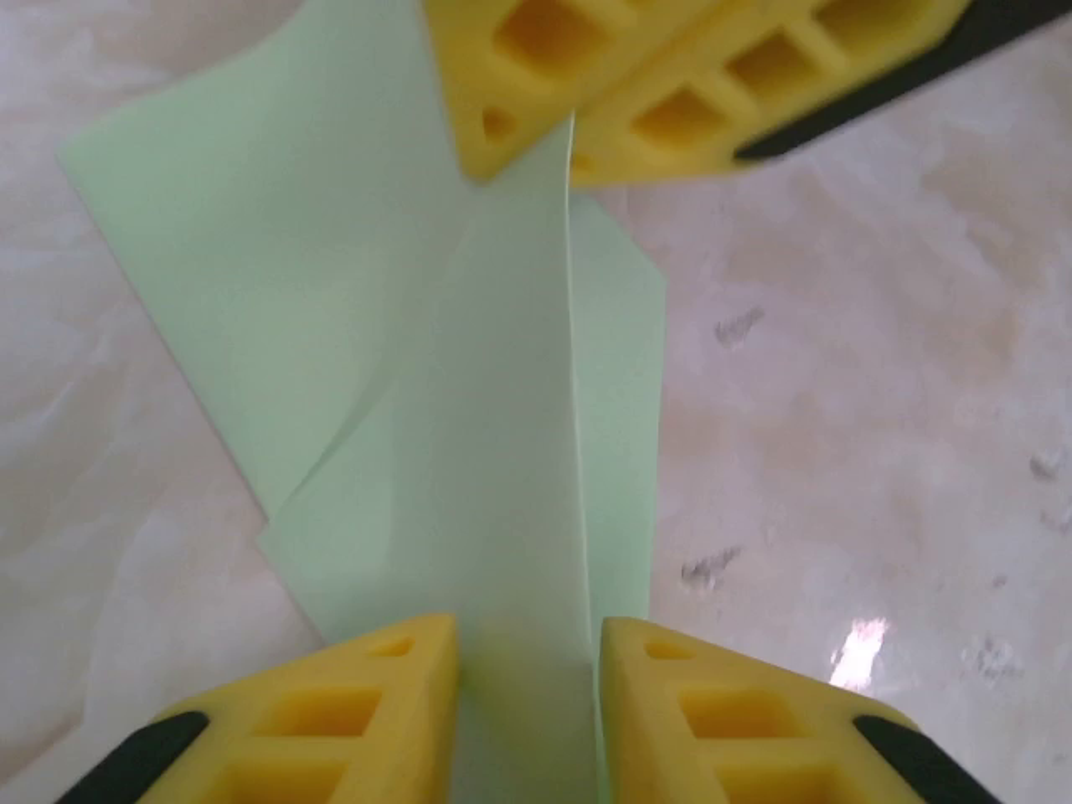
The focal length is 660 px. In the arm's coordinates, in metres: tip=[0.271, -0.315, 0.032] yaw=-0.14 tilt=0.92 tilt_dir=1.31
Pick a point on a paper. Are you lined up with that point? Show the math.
Paper: pixel (337, 252)
Where the gripper would land, going straight down: (519, 655)
Error right in the image ≈ -0.038 m
Error up in the image ≈ 0.077 m
Image right, in the arm's axes = (cos(yaw), sin(yaw)) = (cos(-0.14), sin(-0.14)) = (0.990, -0.140)
Image up, in the arm's axes = (-sin(yaw), cos(yaw)) = (0.140, 0.990)
Move = error right × image right + error up × image up = -0.038 × (0.990, -0.140) + 0.077 × (0.140, 0.990) = (-0.027, 0.082) m
Target = tip + move = (0.271, -0.315) + (-0.027, 0.082) = (0.244, -0.233) m
Length of the move = √((-0.027)² + 0.082²) = 0.086 m
Lined up (within 0.02 m)? 0.086 ≥ 0.02, so no
